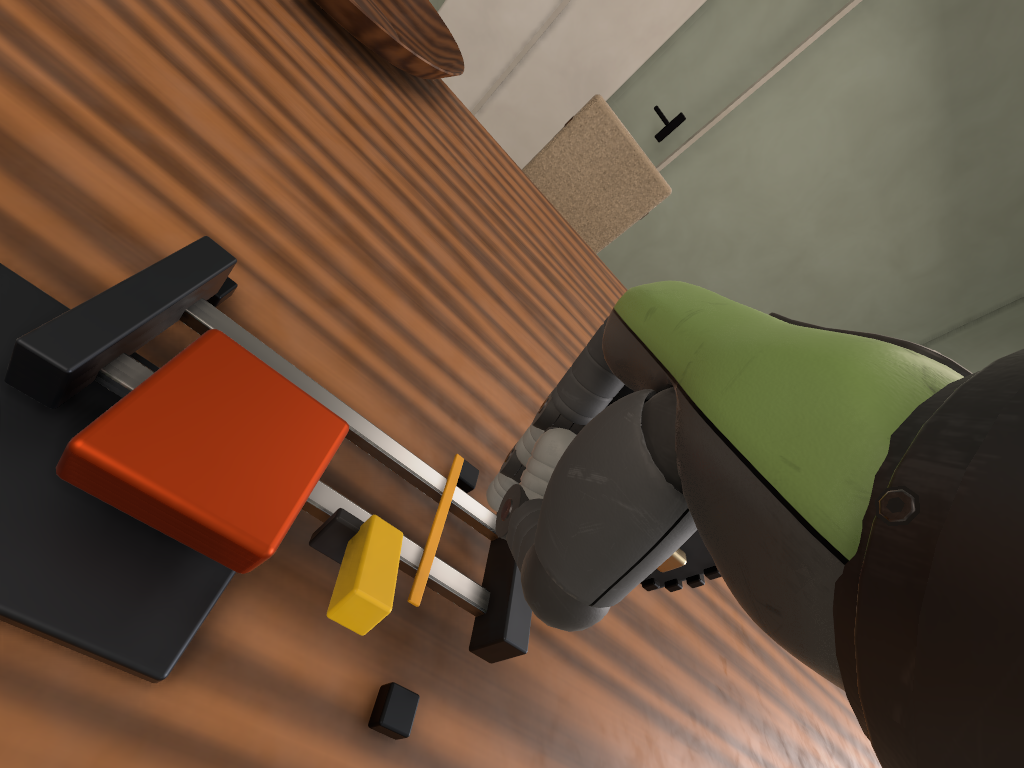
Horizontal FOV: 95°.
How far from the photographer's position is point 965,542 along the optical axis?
37mm

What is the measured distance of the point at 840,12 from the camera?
2.292 metres

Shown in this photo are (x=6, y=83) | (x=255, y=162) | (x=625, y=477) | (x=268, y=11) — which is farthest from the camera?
(x=268, y=11)

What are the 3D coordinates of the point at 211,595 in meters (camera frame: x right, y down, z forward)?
(-0.150, 0.105, 0.235)

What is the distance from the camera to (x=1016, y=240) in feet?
9.486

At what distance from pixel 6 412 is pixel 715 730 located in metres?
0.642

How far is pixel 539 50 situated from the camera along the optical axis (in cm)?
256.6

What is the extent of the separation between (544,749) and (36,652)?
1.003 ft

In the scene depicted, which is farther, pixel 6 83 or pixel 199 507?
pixel 6 83

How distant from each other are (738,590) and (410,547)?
0.263 metres

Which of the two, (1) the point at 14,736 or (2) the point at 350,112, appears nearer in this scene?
(1) the point at 14,736

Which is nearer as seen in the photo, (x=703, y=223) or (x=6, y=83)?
(x=6, y=83)

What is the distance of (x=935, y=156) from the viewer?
2692 millimetres

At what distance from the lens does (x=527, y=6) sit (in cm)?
245.9

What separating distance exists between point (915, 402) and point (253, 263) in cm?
42.0

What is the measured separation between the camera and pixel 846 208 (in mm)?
2919

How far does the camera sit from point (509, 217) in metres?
0.850

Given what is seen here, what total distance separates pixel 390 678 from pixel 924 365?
12.53 inches

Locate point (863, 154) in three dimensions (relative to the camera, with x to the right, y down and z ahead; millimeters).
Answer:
(2039, -1331, 2736)

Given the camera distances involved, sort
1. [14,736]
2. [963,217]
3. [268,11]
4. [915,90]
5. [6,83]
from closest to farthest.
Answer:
[14,736] < [6,83] < [268,11] < [915,90] < [963,217]

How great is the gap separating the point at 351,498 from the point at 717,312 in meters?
0.298

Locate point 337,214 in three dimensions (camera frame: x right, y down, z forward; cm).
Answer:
(-18.1, -17.5, 48.8)

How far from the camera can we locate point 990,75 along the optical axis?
2447mm
